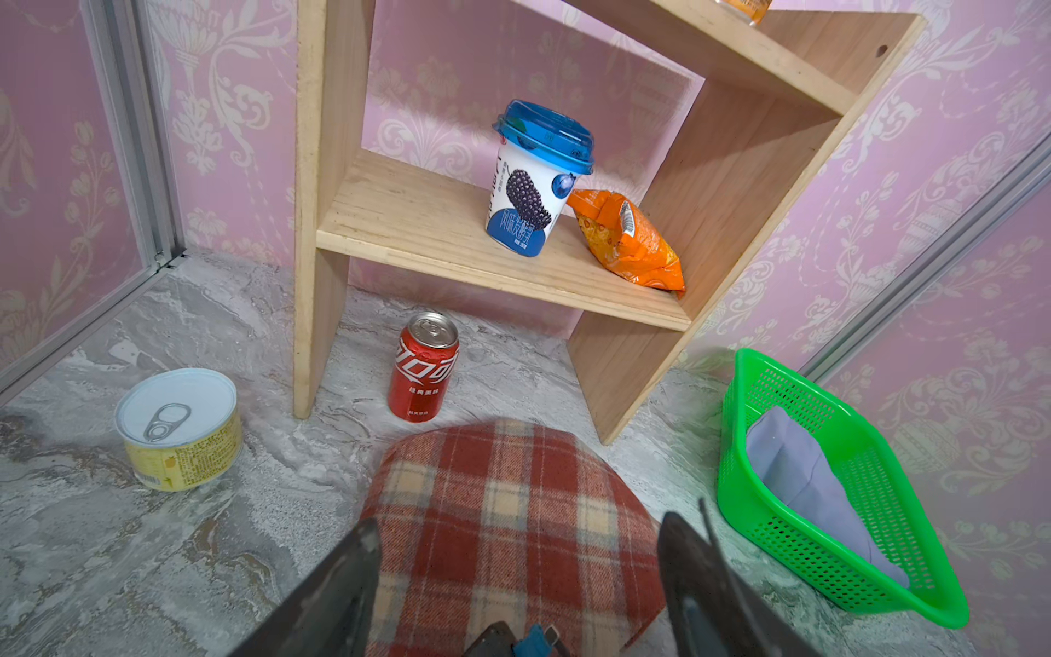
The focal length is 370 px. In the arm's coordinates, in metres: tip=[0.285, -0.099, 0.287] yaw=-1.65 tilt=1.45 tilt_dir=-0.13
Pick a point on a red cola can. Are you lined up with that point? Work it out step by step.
Red cola can: at (428, 340)
Spot straight below the gripper: below the picture
Error right in the picture ~ -0.039 m
Error up in the picture ~ 0.258 m
Picture right, in the arm's axes = (cos(yaw), sin(yaw)) = (cos(-1.65), sin(-1.65)) = (-0.079, -0.997)
Picture up, in the arm's axes = (-sin(yaw), cos(yaw)) = (0.997, -0.079)
Move = error right * picture right + error up * picture up = -0.039 * (-0.079, -0.997) + 0.258 * (0.997, -0.079) = (0.260, 0.019) m
Target = tip + move = (0.285, -0.099) + (0.260, 0.019) = (0.545, -0.080) m
Length of the move = sqrt(0.260**2 + 0.019**2) = 0.261 m
Lined up (within 0.02 m)? 0.261 >= 0.02, so no
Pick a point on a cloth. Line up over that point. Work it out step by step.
Cloth: at (520, 535)
Spot straight below the gripper: below the picture
Error right in the picture ~ 0.088 m
Error up in the picture ~ 0.122 m
Picture right, in the arm's axes = (cos(yaw), sin(yaw)) = (cos(-1.65), sin(-1.65)) = (-0.079, -0.997)
Picture up, in the arm's axes = (-sin(yaw), cos(yaw)) = (0.997, -0.079)
Move = error right * picture right + error up * picture up = 0.088 * (-0.079, -0.997) + 0.122 * (0.997, -0.079) = (0.115, -0.097) m
Target = tip + move = (0.285, -0.099) + (0.115, -0.097) = (0.400, -0.196) m
Length of the move = sqrt(0.115**2 + (-0.097)**2) = 0.150 m
Lined up before the move (within 0.02 m)? 0.150 >= 0.02, so no
